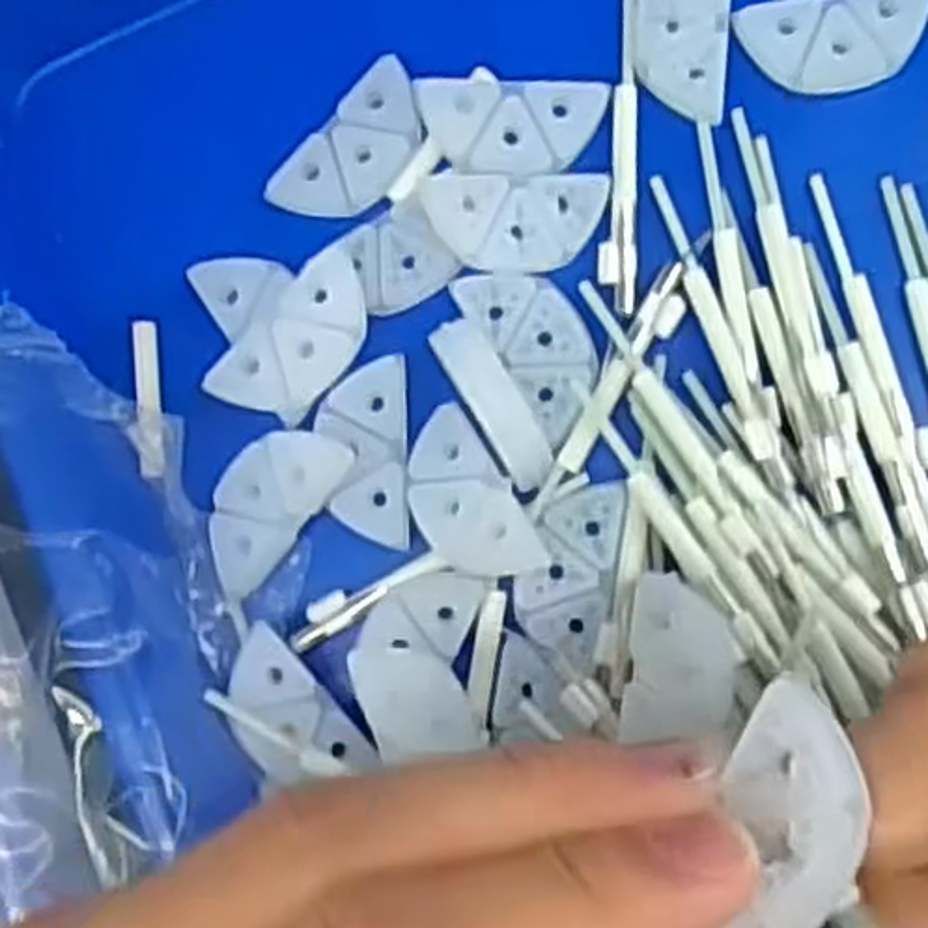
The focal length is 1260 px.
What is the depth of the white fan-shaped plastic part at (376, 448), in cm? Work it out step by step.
Edges: (385, 355), (391, 549)
True span ≈ 4.0 cm
Span in pixels = sqrt((391 - 385)^2 + (549 - 355)^2) = 194 px
Distance = focal length * true span / span in pixels = 1260 * 4.0 / 194 = 26.0 cm
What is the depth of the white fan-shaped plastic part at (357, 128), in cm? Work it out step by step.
Edges: (404, 66), (275, 207)
True span ≈ 4.0 cm
Span in pixels = sqrt((404 - 275)^2 + (207 - 66)^2) = 191 px
Distance = focal length * true span / span in pixels = 1260 * 4.0 / 191 = 26.4 cm
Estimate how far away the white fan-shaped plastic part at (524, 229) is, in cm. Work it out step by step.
Edges: (419, 202), (606, 204)
True span ≈ 3.8 cm
Span in pixels = sqrt((606 - 419)^2 + (204 - 202)^2) = 187 px
Distance = focal length * true span / span in pixels = 1260 * 3.8 / 187 = 25.6 cm
